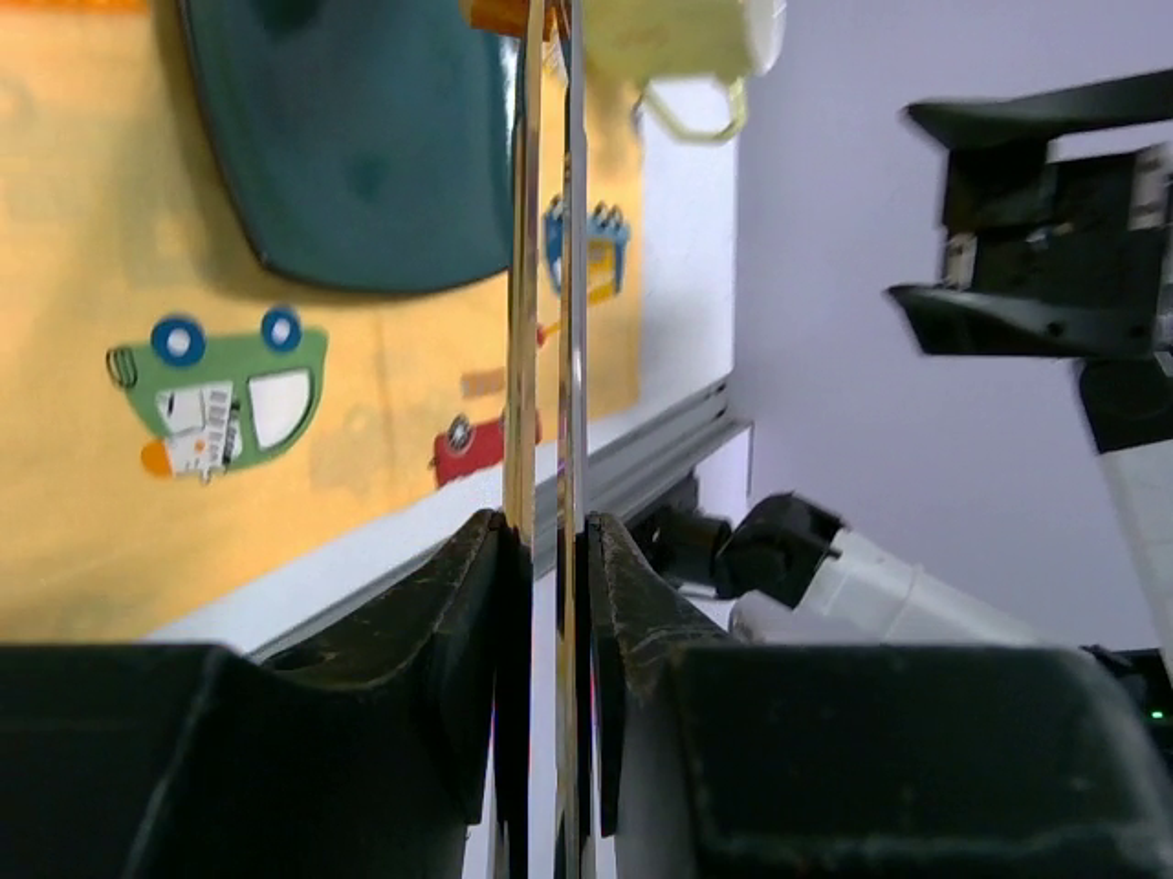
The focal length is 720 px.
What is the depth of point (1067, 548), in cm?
74.3
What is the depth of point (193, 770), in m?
0.031
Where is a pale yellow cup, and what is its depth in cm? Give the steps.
Pixel: (646, 41)
Edges: (605, 71), (767, 71)
Apparent size = 767 - 605 = 162 px
Actual size: about 9.8 cm
Distance = focal length * actual size / apparent size = 720 * 9.8 / 162 = 43.6 cm
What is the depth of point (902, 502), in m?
0.810
